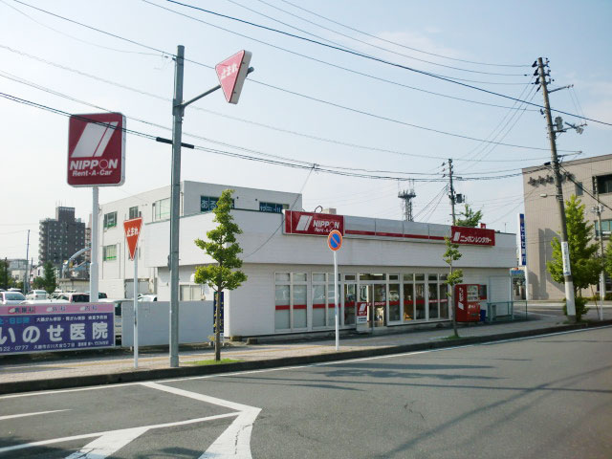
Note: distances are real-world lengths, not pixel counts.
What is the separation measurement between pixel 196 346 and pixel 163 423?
1037cm

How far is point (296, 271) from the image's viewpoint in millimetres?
20891

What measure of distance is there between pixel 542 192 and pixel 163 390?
54115 millimetres

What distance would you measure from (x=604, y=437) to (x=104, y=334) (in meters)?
12.8

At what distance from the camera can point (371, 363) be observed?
527 inches

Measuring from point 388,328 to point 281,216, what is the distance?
277 inches

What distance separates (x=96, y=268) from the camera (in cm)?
1855

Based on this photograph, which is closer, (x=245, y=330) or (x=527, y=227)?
(x=245, y=330)

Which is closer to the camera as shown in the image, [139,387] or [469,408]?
[469,408]

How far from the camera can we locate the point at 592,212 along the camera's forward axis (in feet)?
172

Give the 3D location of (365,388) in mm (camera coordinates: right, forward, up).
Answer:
(1122, 9727, -2989)

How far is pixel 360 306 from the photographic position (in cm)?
2106

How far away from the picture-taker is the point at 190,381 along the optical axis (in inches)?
432

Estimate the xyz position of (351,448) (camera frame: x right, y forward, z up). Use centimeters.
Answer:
(52, 595, -252)

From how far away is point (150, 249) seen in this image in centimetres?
2416

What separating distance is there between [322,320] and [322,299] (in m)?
0.87

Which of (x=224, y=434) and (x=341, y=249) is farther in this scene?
(x=341, y=249)

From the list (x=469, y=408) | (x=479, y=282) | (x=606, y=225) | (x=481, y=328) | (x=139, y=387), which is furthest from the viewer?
(x=606, y=225)

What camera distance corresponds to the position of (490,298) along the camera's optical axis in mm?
29484

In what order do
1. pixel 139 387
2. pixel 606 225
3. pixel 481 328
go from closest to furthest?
pixel 139 387
pixel 481 328
pixel 606 225

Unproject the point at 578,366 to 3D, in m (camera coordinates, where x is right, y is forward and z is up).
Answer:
(6.31, 12.02, -3.18)

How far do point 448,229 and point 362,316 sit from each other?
27.1 ft

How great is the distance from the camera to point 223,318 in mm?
18750
